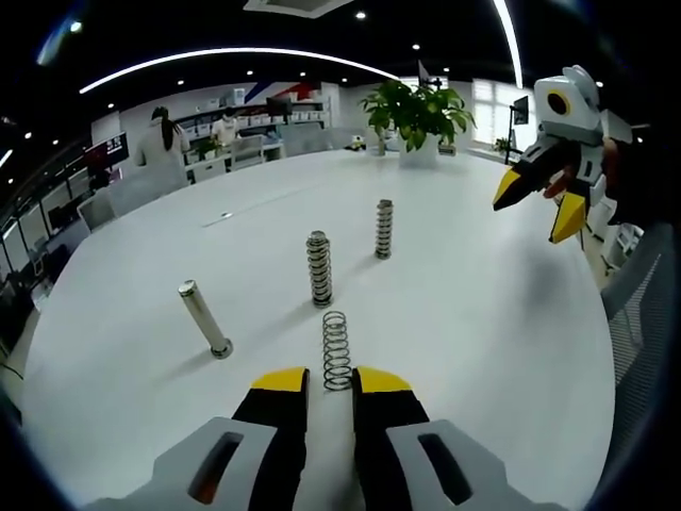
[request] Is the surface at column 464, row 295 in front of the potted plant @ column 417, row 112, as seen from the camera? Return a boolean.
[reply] true
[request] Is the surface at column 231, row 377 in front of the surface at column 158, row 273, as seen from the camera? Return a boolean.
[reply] true
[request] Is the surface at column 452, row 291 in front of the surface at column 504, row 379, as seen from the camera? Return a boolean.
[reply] false
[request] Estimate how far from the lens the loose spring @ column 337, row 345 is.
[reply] 13.9 cm
